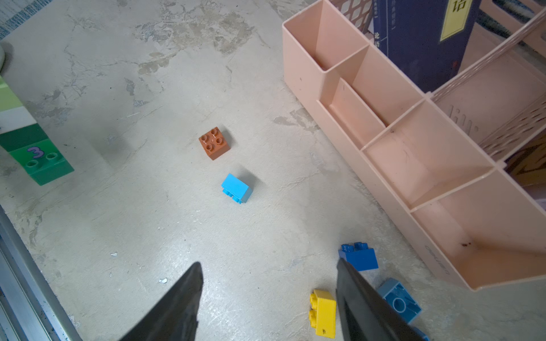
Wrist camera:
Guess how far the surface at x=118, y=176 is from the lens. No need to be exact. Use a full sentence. The z-distance from the camera to the surface at x=118, y=176 is 29 cm.
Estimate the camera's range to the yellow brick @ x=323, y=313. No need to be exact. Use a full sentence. The photo places the yellow brick @ x=323, y=313 at a depth of 20 cm.
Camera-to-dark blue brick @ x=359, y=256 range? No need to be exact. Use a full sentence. The distance from the camera to the dark blue brick @ x=359, y=256 is 21 cm.
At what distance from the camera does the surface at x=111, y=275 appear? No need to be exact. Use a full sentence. In this image, the depth of the surface at x=111, y=275 is roughly 25 cm.
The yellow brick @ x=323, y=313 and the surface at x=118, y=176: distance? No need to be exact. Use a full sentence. The real-world distance between the yellow brick @ x=323, y=313 and the surface at x=118, y=176 is approximately 33 cm.
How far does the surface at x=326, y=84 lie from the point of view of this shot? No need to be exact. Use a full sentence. Measured from the camera, the surface at x=326, y=84 is 22 cm away.
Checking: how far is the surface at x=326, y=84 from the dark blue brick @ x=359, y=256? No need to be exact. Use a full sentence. The straight-line distance between the surface at x=326, y=84 and the dark blue brick @ x=359, y=256 is 18 cm.
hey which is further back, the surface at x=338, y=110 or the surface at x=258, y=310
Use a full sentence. Depth comparison of the surface at x=338, y=110 and the surface at x=258, y=310: the farther is the surface at x=338, y=110.
